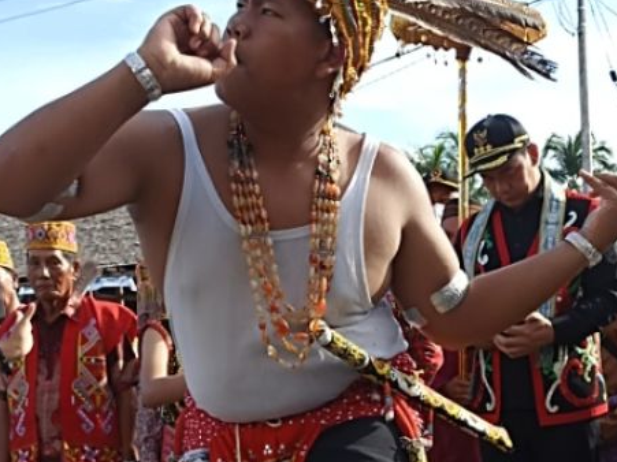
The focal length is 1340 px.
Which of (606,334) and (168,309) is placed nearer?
(168,309)

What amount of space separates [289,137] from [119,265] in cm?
1555

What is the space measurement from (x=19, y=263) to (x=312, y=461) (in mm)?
19548

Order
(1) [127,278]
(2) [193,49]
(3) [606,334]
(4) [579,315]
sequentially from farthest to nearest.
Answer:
(1) [127,278] → (3) [606,334] → (4) [579,315] → (2) [193,49]

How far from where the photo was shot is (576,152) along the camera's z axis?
3296 cm

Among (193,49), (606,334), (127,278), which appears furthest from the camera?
(127,278)

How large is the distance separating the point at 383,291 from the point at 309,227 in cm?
27

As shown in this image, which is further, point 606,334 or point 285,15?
point 606,334

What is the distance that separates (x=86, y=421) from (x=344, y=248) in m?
3.25

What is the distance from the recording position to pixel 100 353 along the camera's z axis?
6.01 metres

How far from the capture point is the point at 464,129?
5.18 m

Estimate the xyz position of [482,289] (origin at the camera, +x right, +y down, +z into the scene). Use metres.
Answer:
(0.40, 0.13, 3.10)

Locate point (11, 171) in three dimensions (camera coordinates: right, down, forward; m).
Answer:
(-0.54, -0.11, 2.56)

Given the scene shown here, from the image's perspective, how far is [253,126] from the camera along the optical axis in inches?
117

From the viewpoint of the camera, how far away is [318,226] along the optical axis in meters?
2.87

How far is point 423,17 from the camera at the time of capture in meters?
3.26

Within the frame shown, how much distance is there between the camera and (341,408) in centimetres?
288

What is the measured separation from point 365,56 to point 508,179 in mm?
2429

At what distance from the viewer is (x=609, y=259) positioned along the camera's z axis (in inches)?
200

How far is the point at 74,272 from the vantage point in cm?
613

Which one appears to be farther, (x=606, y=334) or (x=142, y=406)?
(x=606, y=334)

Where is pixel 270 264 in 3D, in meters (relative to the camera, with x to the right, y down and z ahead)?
(-0.08, 0.07, 2.83)

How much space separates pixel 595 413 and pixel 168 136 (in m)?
2.73
